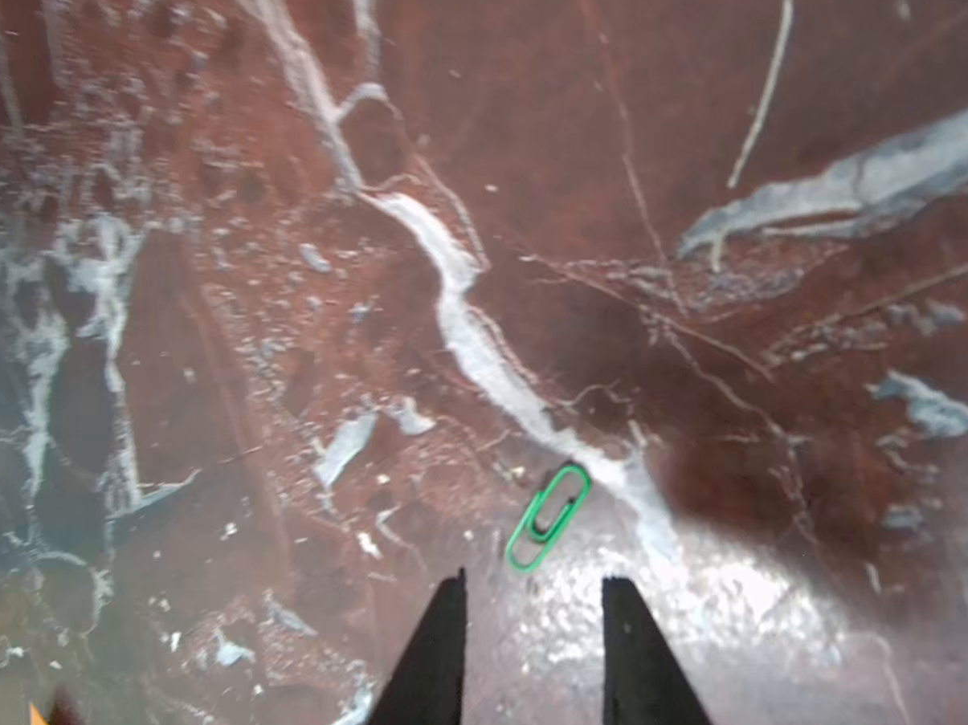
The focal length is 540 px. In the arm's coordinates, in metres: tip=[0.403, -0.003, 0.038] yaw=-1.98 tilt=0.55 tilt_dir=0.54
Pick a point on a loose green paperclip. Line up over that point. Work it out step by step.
Loose green paperclip: pixel (549, 519)
Going straight down, the gripper lands at: (588, 530)
Error right in the picture ≈ -0.009 m
Error up in the picture ≈ -0.001 m
Picture right, in the arm's axes = (cos(yaw), sin(yaw)) = (cos(-1.98), sin(-1.98)) = (-0.398, -0.917)
Picture up, in the arm's axes = (-sin(yaw), cos(yaw)) = (0.917, -0.398)
Move = error right · picture right + error up · picture up = -0.009 · (-0.398, -0.917) + (-0.001) · (0.917, -0.398) = (0.003, 0.009) m
Target = tip + move = (0.403, -0.003) + (0.003, 0.009) = (0.406, 0.006) m
Distance to move = √(0.003² + 0.009²) = 0.009 m
Already lined up (within 0.02 m)? 0.009 < 0.02, so yes
